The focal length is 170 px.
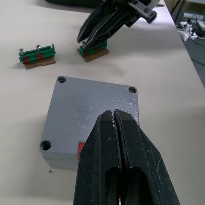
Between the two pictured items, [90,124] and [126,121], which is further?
[90,124]

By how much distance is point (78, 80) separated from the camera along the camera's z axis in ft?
0.481

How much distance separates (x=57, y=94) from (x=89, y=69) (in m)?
0.096

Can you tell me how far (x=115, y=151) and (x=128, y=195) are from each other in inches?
0.65

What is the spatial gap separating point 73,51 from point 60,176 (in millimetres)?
165

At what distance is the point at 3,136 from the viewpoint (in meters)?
0.154

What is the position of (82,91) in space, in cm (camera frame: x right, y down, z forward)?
(-1.6, -0.9, 14.1)

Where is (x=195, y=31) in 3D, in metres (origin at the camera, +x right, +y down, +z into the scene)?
(0.765, -0.585, 1.393)

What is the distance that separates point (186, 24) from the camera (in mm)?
1396

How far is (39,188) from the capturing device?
0.134 meters

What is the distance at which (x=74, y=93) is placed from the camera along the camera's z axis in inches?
5.46

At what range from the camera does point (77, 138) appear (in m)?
0.118

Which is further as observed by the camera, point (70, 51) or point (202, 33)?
point (202, 33)

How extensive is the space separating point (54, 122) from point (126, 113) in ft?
0.202

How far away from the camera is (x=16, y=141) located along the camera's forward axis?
153mm

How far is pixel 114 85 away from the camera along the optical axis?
148 millimetres

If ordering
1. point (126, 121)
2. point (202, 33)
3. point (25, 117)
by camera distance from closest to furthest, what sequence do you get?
point (126, 121)
point (25, 117)
point (202, 33)

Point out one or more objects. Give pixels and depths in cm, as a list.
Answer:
- lid (88, 107): 13.3 cm
